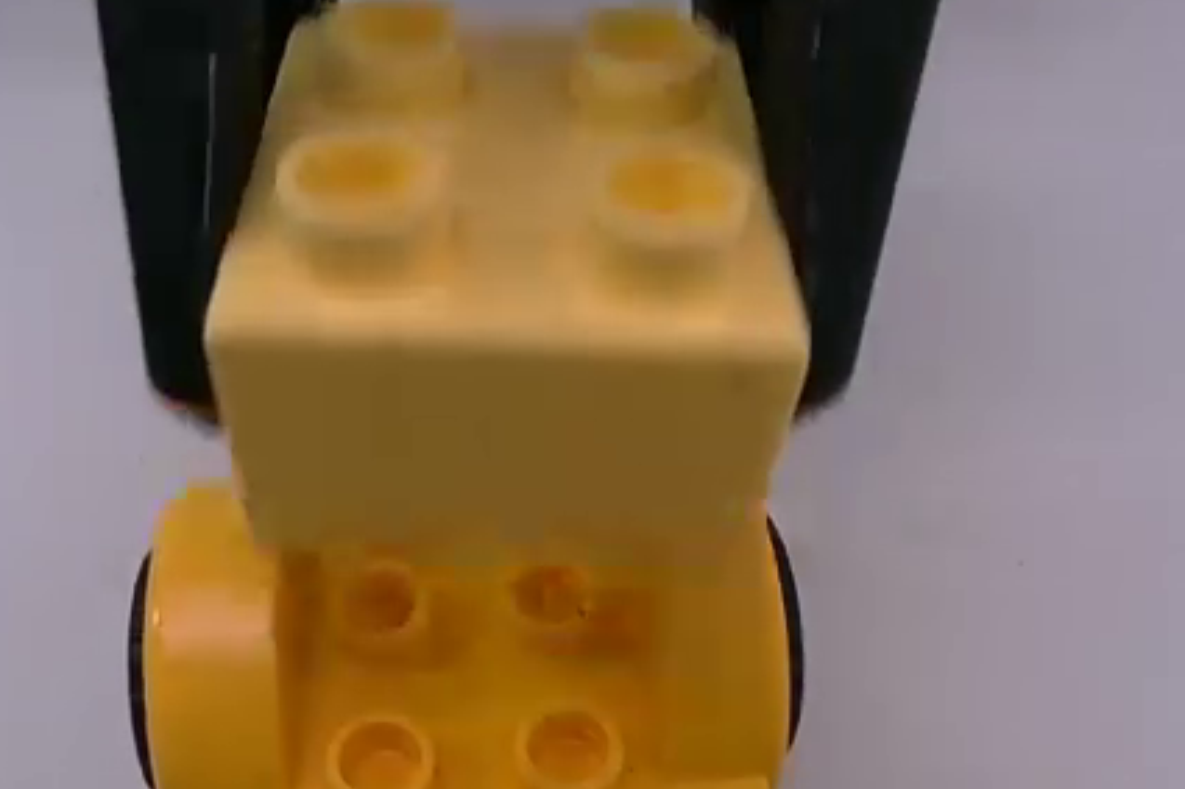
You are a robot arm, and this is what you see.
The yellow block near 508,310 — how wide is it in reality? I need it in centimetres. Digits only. 3
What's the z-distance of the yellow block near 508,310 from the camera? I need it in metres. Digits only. 0.06
